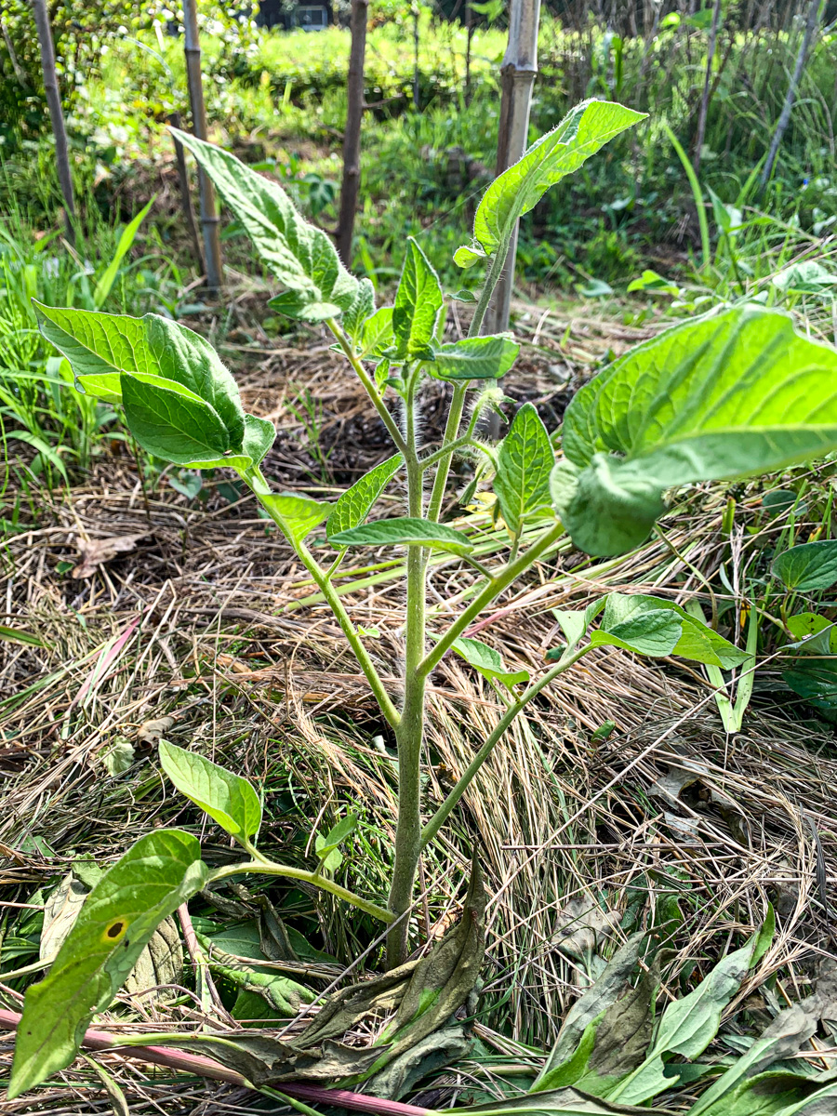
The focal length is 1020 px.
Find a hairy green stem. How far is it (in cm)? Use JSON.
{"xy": [408, 719], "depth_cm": 36.8}
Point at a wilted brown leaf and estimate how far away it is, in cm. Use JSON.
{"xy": [101, 551], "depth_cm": 63.8}
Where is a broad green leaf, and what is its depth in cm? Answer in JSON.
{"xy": [102, 949], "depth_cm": 29.7}
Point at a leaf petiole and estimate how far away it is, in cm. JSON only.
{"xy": [307, 880], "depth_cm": 35.7}
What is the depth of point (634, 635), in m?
0.366
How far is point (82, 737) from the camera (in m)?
0.506
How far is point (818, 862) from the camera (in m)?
0.429
